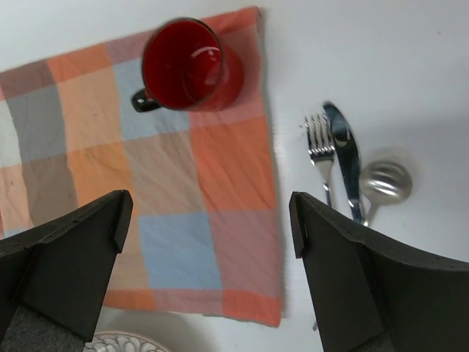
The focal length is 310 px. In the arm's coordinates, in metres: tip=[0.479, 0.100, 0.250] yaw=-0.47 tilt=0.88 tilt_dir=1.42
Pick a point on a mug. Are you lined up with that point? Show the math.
Mug: at (191, 68)
Going straight down, the gripper lands at: (287, 166)
Offset right in the image ≈ -0.116 m
Offset up in the image ≈ 0.117 m
Image right, in the arm's axes = (cos(yaw), sin(yaw)) = (cos(-0.47), sin(-0.47)) = (0.892, -0.453)
Image up, in the arm's axes = (-sin(yaw), cos(yaw)) = (0.453, 0.892)
Move = offset right * image right + offset up * image up = -0.116 * (0.892, -0.453) + 0.117 * (0.453, 0.892) = (-0.050, 0.157) m
New position = tip + move = (0.479, 0.100) + (-0.050, 0.157) = (0.429, 0.257) m
Length of the move = sqrt((-0.050)^2 + 0.157^2) = 0.165 m
Lined up (within 0.02 m)? 0.165 >= 0.02, so no
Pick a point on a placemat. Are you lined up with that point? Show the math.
Placemat: at (119, 153)
Going straight down, the gripper lands at: (287, 166)
Offset right in the image ≈ -0.226 m
Offset up in the image ≈ 0.012 m
Image right, in the arm's axes = (cos(yaw), sin(yaw)) = (cos(-0.47), sin(-0.47)) = (0.892, -0.453)
Image up, in the arm's axes = (-sin(yaw), cos(yaw)) = (0.453, 0.892)
Move = offset right * image right + offset up * image up = -0.226 * (0.892, -0.453) + 0.012 * (0.453, 0.892) = (-0.196, 0.113) m
New position = tip + move = (0.479, 0.100) + (-0.196, 0.113) = (0.283, 0.213) m
Length of the move = sqrt((-0.196)^2 + 0.113^2) = 0.226 m
Lined up (within 0.02 m)? 0.226 >= 0.02, so no
